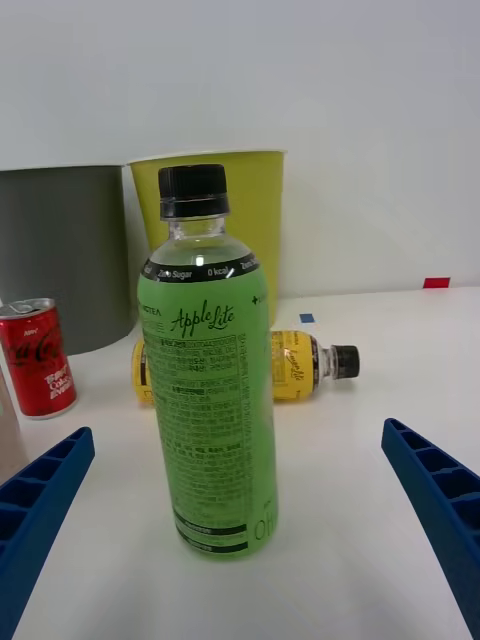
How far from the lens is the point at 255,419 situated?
0.623 ft

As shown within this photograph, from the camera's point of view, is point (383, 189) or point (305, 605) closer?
point (305, 605)

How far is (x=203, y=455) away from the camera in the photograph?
0.188 meters

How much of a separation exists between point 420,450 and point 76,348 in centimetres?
46.6

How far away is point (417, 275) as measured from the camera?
2.190 ft

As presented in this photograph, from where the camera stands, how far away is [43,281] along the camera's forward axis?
1.512ft

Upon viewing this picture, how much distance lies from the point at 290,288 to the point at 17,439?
0.491 metres

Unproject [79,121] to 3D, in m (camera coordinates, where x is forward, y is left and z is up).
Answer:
(0.561, 0.230, 0.288)

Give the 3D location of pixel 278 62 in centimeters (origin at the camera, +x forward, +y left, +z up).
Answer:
(54.4, -5.6, 36.2)

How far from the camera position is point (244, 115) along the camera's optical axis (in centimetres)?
56.7

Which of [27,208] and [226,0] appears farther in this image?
[226,0]

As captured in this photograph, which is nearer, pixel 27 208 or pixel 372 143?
pixel 27 208

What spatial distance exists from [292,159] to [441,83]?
23.4 cm

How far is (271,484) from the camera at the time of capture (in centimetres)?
21.5

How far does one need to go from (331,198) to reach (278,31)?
0.782 feet

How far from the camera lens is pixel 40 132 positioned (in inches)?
22.19

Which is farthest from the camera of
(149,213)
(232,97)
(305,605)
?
(232,97)

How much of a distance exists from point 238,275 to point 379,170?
0.531m

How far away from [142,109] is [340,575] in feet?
1.953

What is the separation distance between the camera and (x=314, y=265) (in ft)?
2.159

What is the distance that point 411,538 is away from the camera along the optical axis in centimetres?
22.4

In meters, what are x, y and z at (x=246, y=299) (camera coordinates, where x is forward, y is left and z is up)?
(0.169, -0.003, 0.009)

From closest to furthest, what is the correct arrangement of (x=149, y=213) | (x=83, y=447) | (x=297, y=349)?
(x=83, y=447)
(x=297, y=349)
(x=149, y=213)
